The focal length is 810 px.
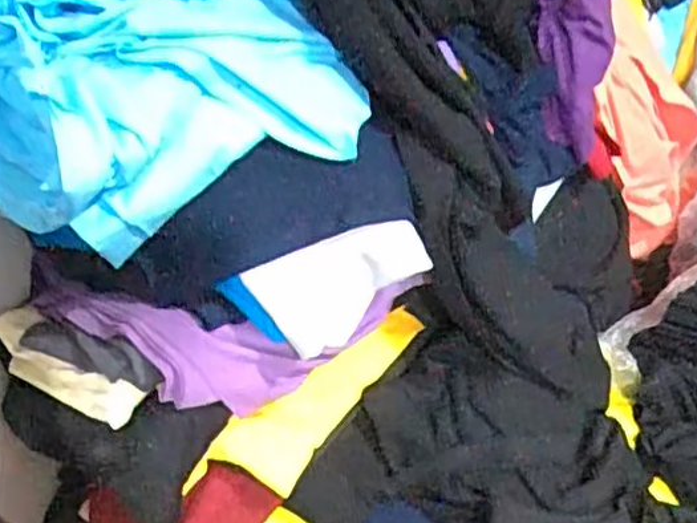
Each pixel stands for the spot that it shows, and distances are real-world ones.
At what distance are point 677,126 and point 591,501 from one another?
2.970ft

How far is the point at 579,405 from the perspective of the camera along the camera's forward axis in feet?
2.64

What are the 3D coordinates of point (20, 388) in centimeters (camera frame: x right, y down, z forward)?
(-29.0, 11.2, 71.3)

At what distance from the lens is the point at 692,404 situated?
982mm

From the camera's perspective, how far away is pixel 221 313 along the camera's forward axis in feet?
2.10

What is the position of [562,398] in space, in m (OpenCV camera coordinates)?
(0.210, 0.135, 0.801)

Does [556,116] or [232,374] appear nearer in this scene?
[232,374]

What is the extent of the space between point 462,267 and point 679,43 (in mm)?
1426

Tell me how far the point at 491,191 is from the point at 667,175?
67.6 cm

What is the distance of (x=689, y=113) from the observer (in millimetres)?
1462

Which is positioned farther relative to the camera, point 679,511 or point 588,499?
point 679,511

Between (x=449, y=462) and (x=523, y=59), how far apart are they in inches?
18.21

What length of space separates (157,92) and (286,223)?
13.9cm

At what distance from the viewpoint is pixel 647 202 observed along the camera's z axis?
4.656ft

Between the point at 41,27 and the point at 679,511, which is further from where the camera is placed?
the point at 679,511

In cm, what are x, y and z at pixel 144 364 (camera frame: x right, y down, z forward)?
(-15.5, 7.8, 61.3)

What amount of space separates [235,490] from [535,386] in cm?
30.8

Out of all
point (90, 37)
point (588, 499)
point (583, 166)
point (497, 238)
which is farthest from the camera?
point (583, 166)

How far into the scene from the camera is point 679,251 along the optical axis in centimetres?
142.4

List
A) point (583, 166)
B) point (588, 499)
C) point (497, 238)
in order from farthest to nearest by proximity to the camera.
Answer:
1. point (583, 166)
2. point (497, 238)
3. point (588, 499)

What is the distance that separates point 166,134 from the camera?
2.023 ft

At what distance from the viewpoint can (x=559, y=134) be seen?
96.8 centimetres

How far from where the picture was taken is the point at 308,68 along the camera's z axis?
689 millimetres
